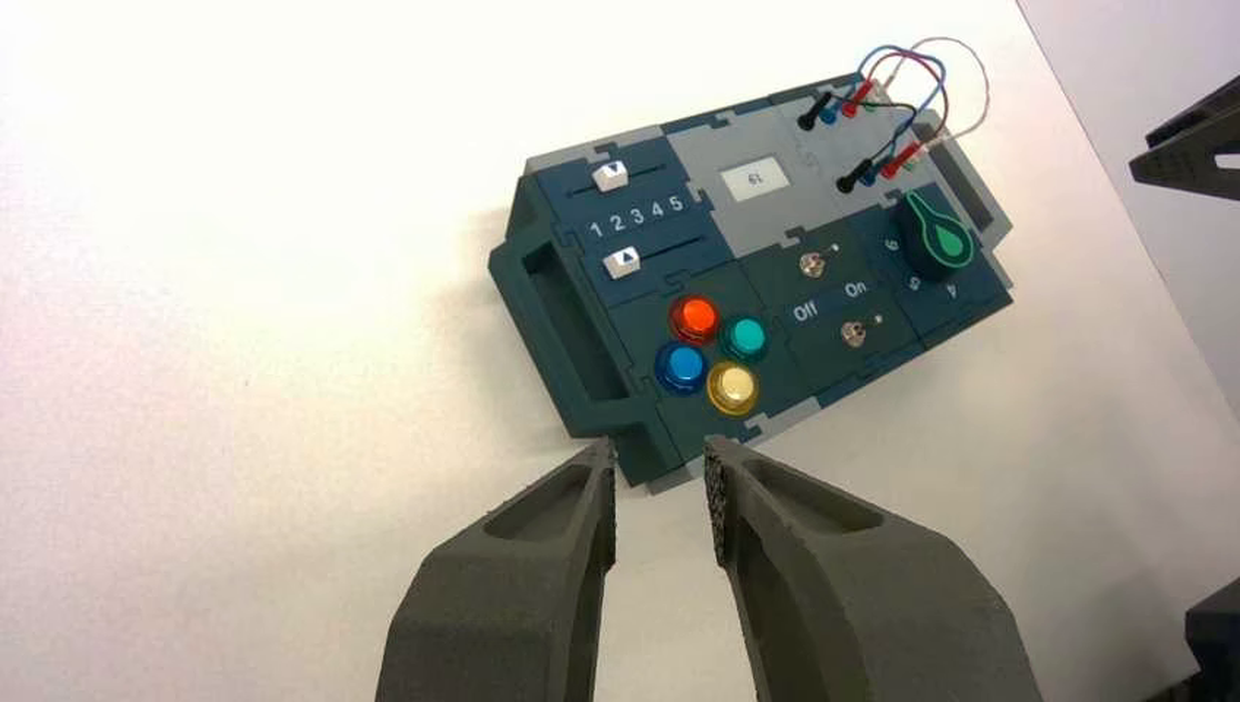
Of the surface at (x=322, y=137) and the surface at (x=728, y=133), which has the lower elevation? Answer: the surface at (x=322, y=137)
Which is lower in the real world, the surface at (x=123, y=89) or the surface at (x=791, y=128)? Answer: the surface at (x=123, y=89)
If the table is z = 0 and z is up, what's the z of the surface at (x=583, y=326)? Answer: approx. 6.8cm
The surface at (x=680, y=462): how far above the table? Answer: approx. 8.4cm
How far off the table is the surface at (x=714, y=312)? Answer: approx. 8.8cm
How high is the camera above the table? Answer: approx. 41.7cm
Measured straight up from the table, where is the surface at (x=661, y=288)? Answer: approx. 8.5cm
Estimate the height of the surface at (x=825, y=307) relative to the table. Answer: approx. 8.5cm
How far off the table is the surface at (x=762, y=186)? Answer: approx. 8.4cm
